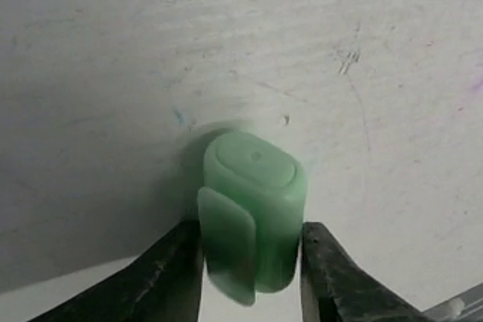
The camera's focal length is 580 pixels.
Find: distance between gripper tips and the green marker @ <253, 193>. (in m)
Roughly 0.031 metres
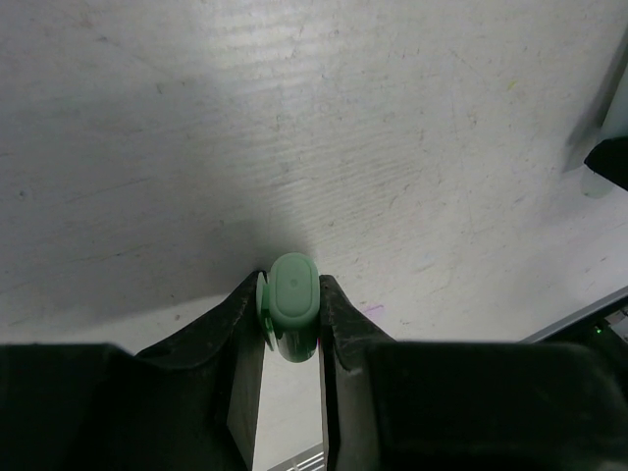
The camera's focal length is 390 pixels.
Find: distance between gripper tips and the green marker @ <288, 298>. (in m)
Roughly 0.025 metres
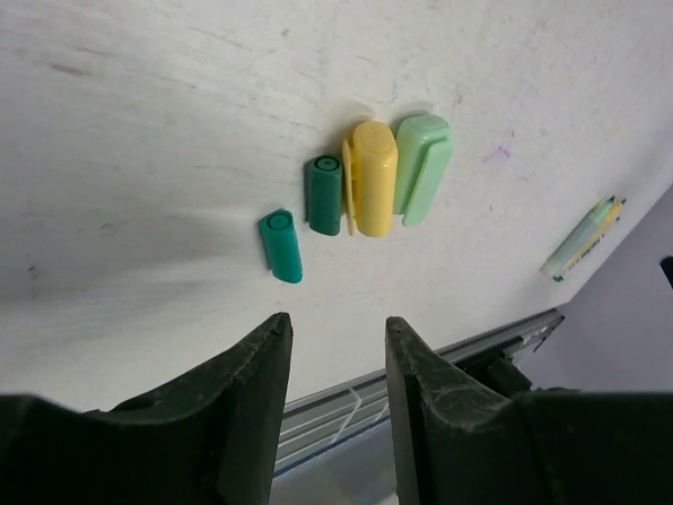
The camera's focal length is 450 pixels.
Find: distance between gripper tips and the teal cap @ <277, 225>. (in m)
Roughly 0.042 metres
